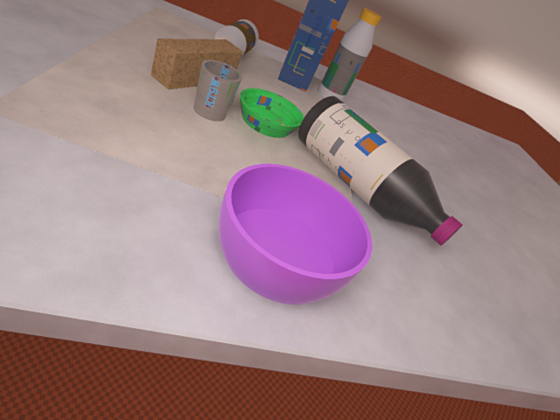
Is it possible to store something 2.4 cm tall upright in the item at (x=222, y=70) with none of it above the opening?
Yes.
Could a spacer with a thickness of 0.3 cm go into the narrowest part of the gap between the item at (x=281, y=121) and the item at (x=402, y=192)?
Yes.
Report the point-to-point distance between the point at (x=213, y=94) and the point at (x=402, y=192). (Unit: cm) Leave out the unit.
22.4
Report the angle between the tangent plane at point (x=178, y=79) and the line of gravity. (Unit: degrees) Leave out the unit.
0
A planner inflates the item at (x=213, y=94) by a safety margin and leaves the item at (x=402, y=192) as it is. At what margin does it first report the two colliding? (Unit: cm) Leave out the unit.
8.1
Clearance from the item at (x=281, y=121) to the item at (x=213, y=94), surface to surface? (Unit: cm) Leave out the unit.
1.0
